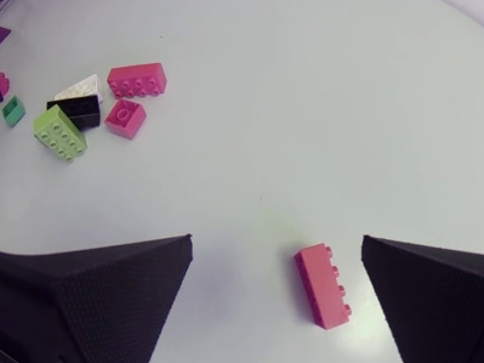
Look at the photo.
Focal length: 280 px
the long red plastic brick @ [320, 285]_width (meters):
0.024
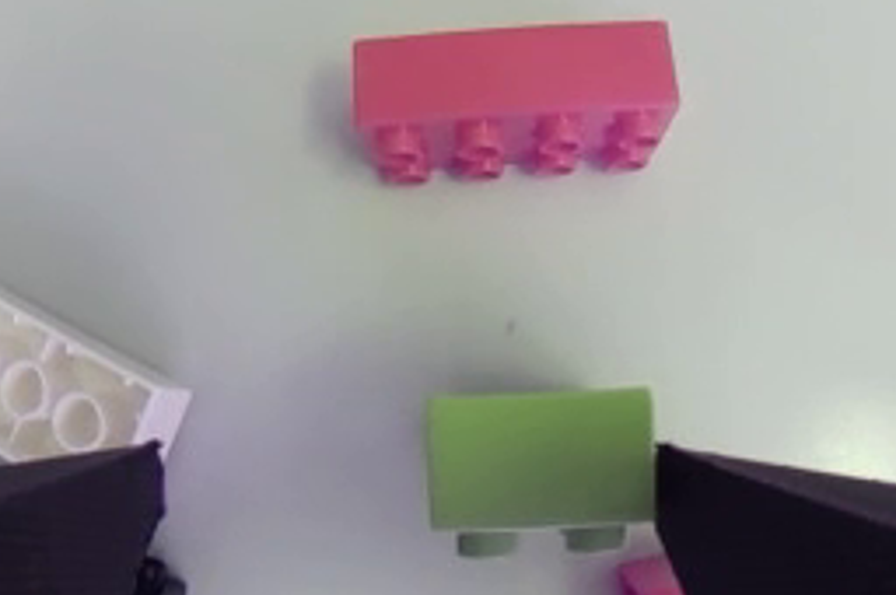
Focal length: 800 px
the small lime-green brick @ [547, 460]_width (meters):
0.019
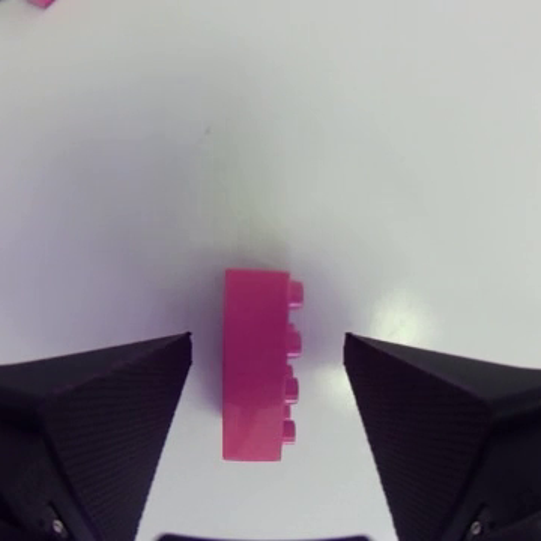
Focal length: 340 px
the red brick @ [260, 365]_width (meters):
0.021
